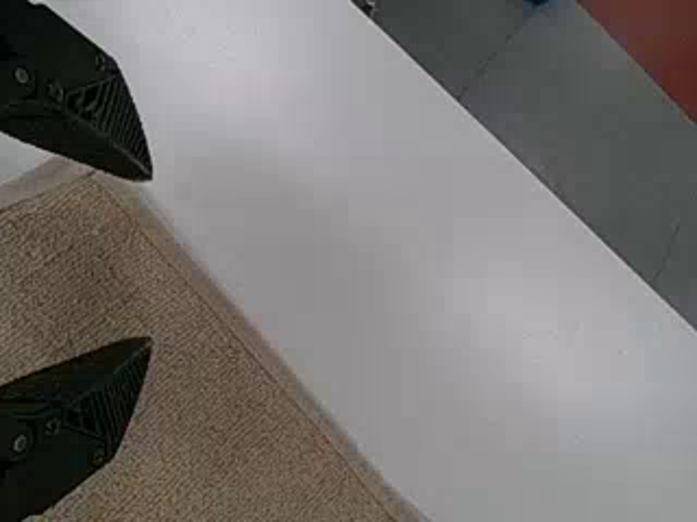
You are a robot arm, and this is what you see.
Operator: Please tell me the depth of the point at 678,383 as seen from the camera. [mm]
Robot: Estimated at 308 millimeters.
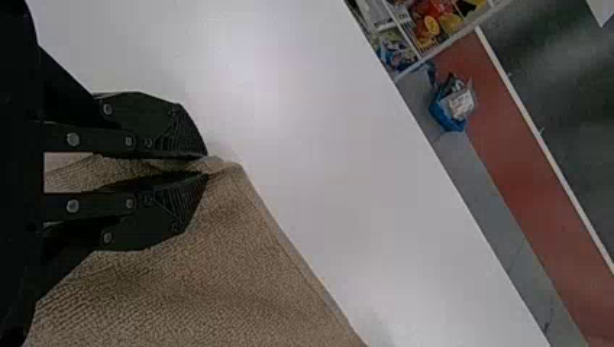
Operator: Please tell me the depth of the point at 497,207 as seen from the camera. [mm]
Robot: Estimated at 1747 millimeters.
